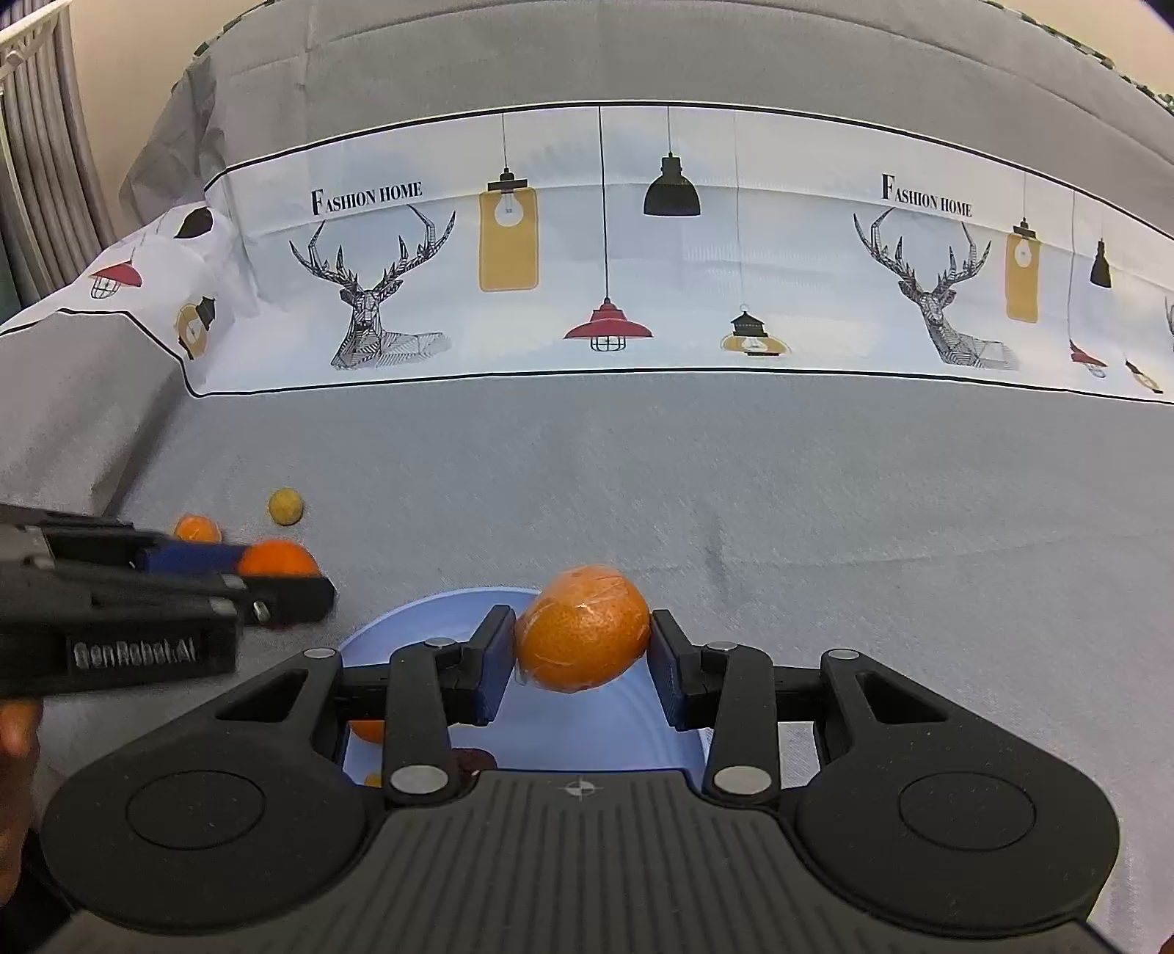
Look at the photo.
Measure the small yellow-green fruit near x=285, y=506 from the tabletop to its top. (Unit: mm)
18 mm
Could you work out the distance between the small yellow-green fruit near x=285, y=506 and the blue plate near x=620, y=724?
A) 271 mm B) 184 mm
A
